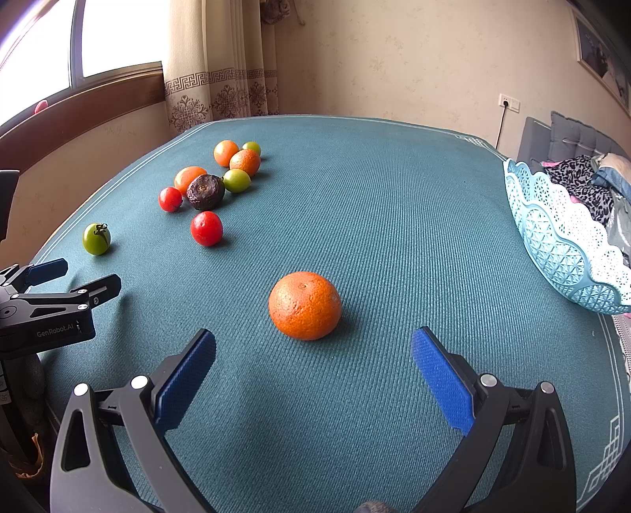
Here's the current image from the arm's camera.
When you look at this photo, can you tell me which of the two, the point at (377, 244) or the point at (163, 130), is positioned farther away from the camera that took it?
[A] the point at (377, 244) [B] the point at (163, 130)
B
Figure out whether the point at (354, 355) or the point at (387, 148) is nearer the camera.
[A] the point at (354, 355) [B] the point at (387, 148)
A
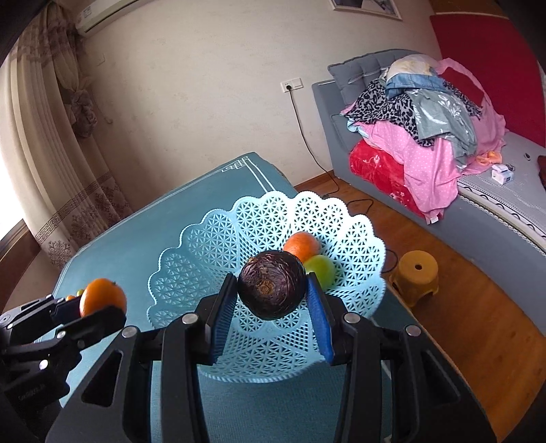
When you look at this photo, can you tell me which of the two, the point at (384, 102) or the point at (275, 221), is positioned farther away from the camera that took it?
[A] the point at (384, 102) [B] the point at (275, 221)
A
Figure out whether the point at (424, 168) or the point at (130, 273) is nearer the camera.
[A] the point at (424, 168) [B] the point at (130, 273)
B
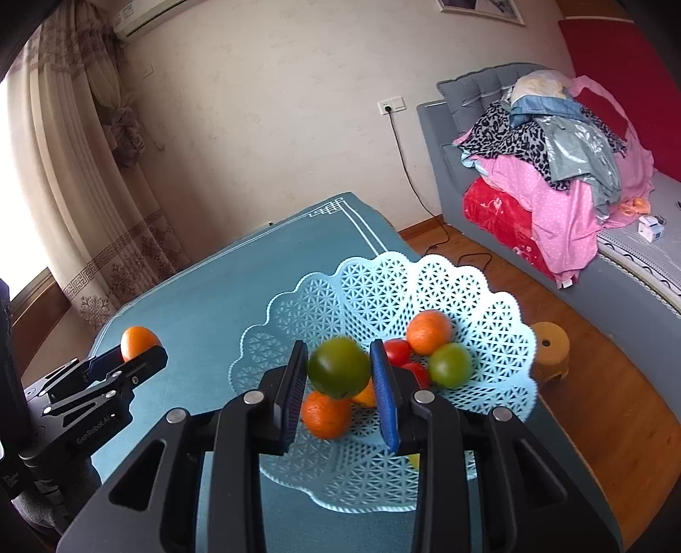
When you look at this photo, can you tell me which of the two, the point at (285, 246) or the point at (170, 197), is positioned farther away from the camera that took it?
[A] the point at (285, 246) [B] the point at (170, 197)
B
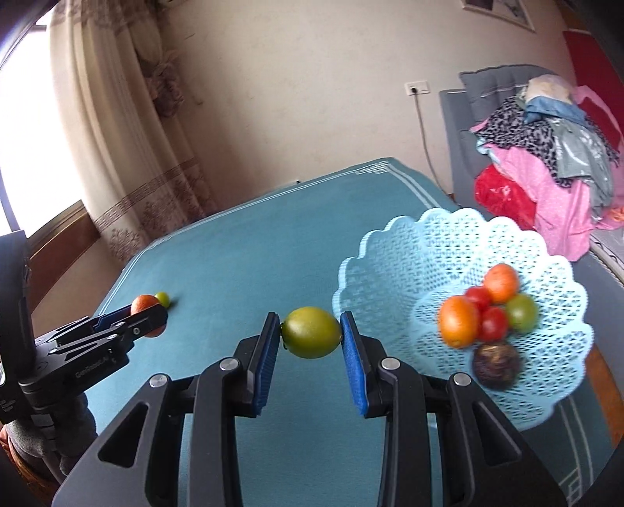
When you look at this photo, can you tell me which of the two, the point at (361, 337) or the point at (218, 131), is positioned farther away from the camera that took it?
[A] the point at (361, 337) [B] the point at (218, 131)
B
